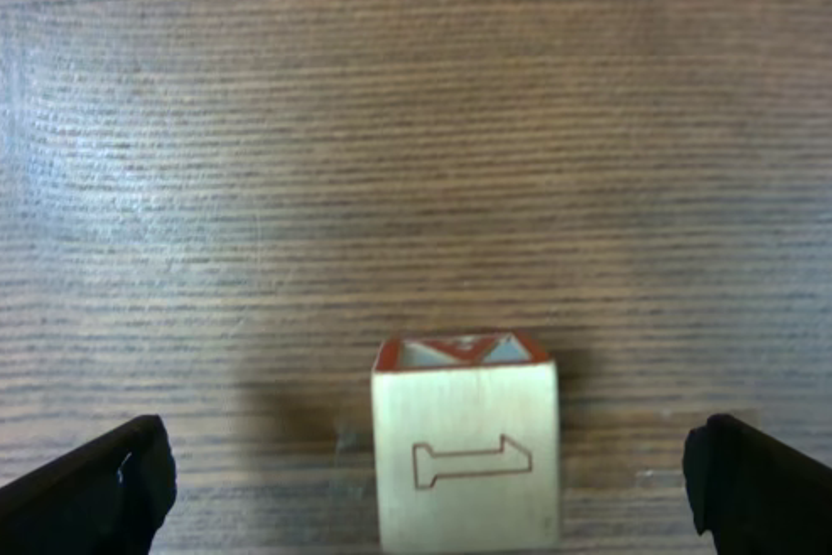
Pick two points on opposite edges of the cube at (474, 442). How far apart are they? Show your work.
Actual size ~ 2.9 cm
Edge pixels: (375, 447), (557, 438)
Apparent size = sqrt((557 - 375)**2 + (447 - 438)**2) = 182 px
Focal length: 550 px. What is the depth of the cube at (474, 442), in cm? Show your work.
Distance from the camera = focal length * actual size / apparent size = 550 * 2.9 / 182 = 8.8 cm
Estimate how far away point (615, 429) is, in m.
0.120
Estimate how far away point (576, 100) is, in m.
0.118
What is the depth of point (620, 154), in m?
0.118
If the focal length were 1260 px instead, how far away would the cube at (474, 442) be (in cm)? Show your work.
Distance from the camera = focal length * actual size / apparent size = 1260 * 2.9 / 182 = 20.1 cm
